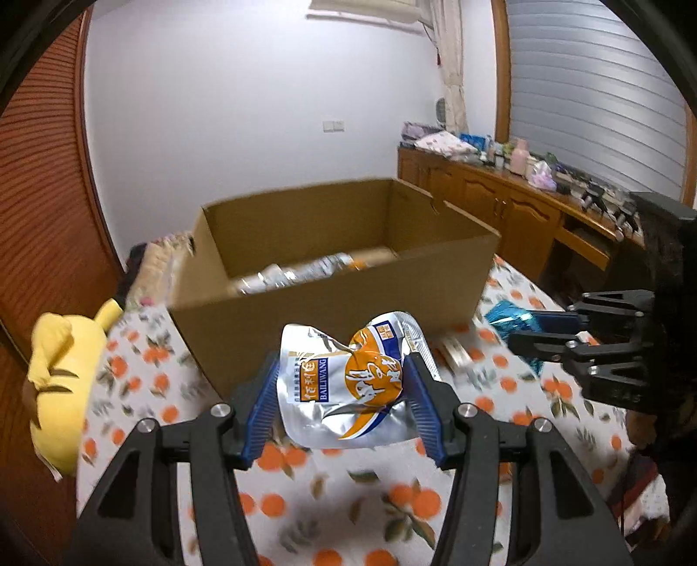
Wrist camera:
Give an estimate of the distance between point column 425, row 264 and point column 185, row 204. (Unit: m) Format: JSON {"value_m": 2.07}
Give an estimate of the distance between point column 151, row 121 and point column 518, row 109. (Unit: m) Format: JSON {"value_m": 2.60}
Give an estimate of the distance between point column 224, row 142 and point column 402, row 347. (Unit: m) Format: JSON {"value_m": 2.03}
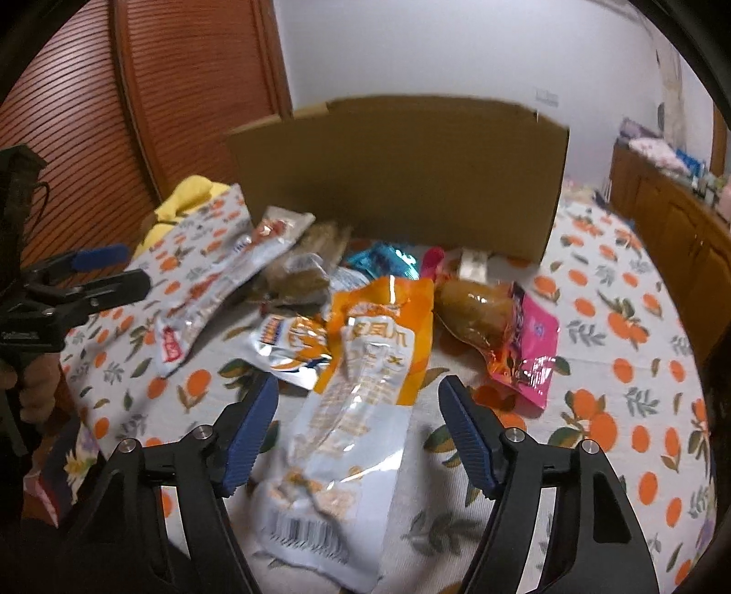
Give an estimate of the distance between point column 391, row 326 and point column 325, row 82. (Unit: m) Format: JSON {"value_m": 2.31}
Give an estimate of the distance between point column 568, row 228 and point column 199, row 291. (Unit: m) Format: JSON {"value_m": 0.38}
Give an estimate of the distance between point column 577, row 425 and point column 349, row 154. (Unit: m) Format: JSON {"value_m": 0.24}
